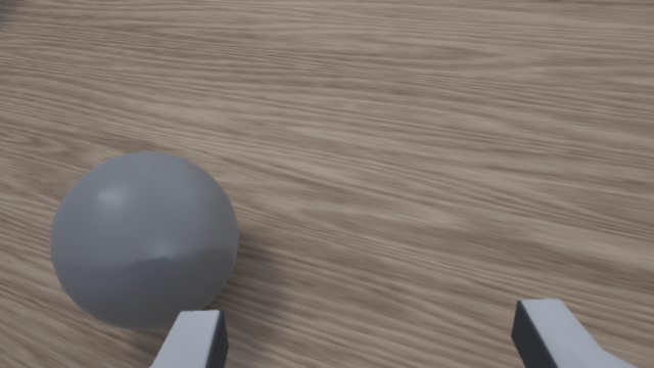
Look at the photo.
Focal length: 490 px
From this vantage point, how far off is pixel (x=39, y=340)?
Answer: about 21.2 centimeters
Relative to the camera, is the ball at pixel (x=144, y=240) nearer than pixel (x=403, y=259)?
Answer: yep
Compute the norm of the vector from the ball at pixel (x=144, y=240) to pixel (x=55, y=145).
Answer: about 16.5 centimeters
